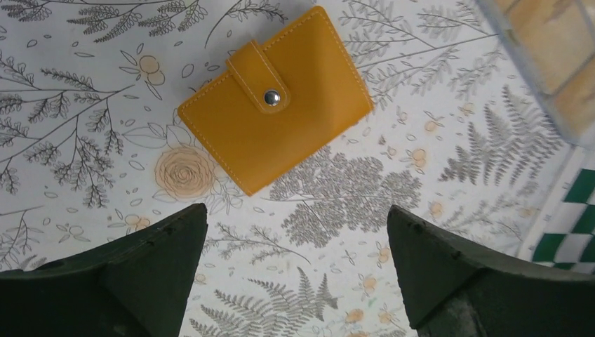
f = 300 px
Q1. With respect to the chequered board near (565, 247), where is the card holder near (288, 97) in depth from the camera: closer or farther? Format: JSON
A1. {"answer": "closer"}

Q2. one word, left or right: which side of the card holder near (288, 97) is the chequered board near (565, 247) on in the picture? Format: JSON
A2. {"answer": "right"}

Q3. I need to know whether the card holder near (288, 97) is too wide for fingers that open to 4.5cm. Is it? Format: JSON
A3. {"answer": true}

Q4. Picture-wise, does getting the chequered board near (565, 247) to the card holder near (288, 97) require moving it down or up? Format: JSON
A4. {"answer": "up"}

